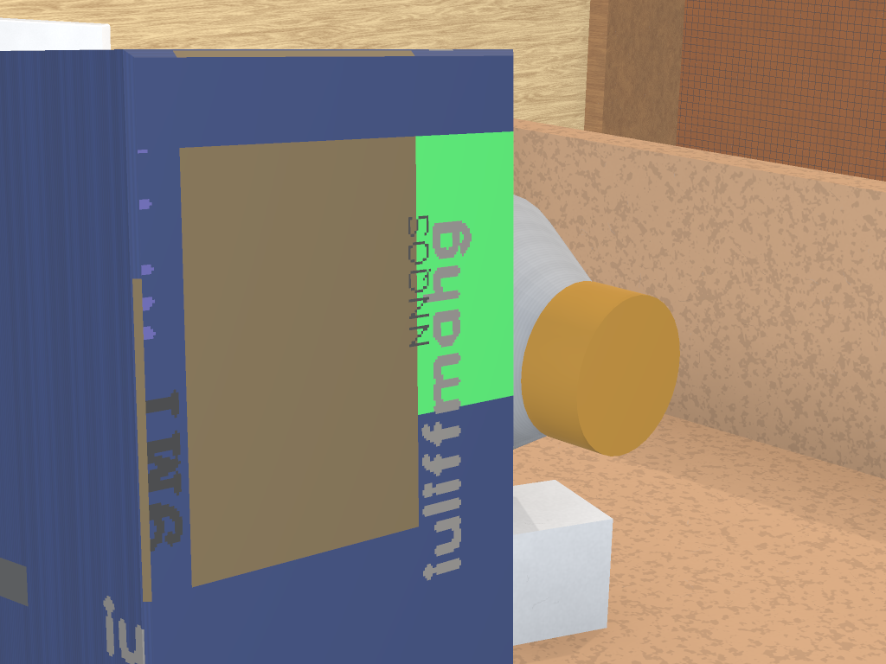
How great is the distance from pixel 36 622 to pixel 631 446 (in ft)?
0.490

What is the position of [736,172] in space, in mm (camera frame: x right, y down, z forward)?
(76, -41, 457)

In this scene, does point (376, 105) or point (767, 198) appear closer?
point (376, 105)

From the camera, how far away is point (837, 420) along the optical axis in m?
0.449

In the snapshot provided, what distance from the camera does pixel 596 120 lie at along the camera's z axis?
3673 millimetres

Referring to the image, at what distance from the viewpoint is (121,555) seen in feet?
0.606

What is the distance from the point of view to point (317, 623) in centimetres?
20.0

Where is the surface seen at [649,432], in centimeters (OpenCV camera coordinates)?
(3.8, 1.9, 32.7)

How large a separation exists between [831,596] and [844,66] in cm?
352.3

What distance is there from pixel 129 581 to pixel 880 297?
289 millimetres

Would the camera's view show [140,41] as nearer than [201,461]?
No

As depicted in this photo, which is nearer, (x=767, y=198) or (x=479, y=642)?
(x=479, y=642)

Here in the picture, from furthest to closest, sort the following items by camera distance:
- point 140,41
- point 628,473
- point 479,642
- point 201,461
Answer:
point 140,41
point 628,473
point 479,642
point 201,461

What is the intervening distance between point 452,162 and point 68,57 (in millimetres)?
49

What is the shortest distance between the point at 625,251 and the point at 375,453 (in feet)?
0.956

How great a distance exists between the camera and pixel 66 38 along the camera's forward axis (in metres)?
1.312

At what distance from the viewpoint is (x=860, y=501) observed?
42.7 cm

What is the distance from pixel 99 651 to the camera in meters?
0.190

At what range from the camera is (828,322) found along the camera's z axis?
446 mm

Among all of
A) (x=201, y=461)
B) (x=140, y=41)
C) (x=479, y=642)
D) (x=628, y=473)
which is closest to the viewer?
(x=201, y=461)

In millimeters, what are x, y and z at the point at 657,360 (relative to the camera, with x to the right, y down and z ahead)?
(39, 5, 324)

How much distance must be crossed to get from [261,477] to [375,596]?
0.95 inches

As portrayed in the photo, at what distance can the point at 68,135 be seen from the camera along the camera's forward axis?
0.183 m
